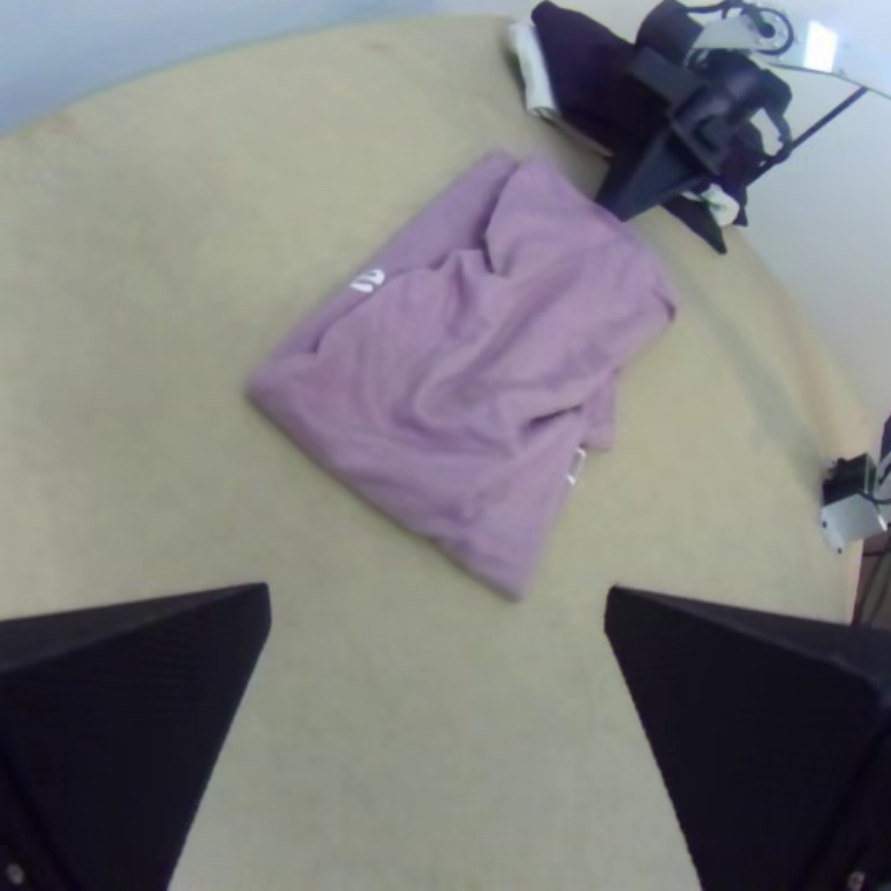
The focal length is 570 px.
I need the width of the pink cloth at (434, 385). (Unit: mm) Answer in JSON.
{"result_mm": 187}
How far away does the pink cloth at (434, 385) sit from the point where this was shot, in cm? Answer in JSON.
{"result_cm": 30.4}
